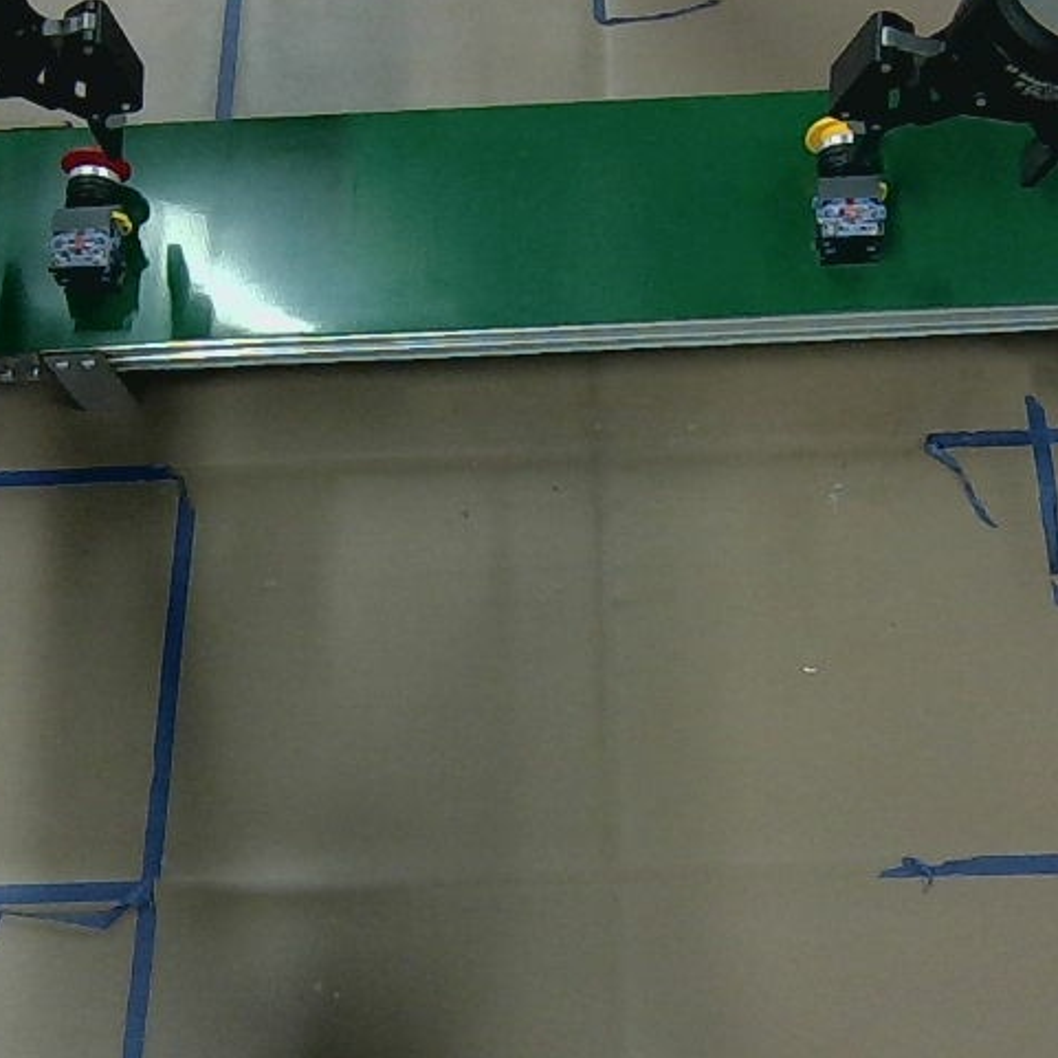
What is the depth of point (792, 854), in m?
0.79
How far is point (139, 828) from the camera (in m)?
0.81
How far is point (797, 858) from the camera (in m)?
0.79
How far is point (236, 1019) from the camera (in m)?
0.77
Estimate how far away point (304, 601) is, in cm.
86.1
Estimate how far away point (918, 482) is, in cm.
86.8
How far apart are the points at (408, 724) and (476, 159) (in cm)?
32.7
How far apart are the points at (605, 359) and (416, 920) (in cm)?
33.5
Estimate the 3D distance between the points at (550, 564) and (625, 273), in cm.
16.7
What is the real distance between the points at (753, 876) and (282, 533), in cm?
32.2
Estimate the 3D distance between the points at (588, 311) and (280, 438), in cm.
20.2
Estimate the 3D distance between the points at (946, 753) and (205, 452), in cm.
45.2
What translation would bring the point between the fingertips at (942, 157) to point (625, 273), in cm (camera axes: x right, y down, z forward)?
-16.6, 5.5, 4.6
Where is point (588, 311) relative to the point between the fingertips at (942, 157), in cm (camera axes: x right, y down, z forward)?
-18.7, 7.8, 3.3
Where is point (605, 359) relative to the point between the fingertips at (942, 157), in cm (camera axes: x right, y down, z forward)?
-17.6, 10.0, 9.4
